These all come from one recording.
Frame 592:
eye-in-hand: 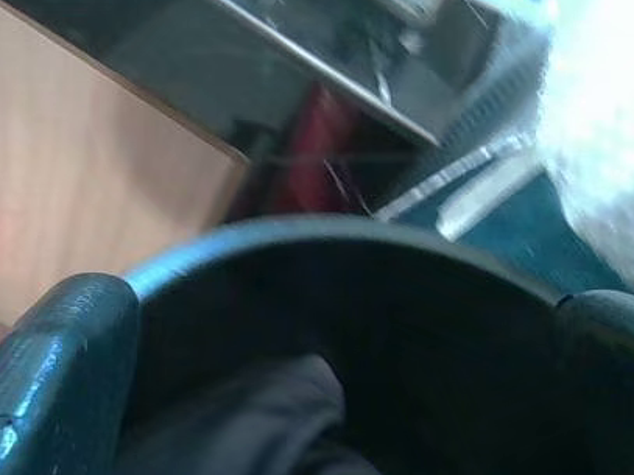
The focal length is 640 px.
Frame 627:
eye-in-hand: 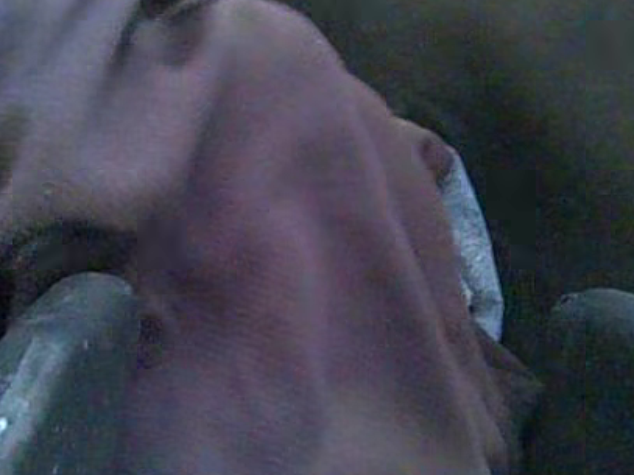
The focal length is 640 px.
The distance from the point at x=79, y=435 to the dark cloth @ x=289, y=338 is 2.1 inches.
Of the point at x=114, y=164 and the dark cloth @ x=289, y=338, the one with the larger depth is the dark cloth @ x=289, y=338.
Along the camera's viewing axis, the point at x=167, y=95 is 4.2 inches out.
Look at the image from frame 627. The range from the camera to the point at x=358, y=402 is 4.9 inches.
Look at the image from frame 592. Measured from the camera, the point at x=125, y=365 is 3.6 inches away.
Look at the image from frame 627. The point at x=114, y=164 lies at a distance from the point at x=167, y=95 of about 0.7 inches.
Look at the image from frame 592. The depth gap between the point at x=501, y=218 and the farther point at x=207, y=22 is 3.6 inches.
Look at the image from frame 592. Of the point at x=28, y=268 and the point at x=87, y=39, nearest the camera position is the point at x=87, y=39.
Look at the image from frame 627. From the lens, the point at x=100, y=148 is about 3.9 inches away.
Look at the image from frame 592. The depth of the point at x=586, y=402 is 3.8 inches.
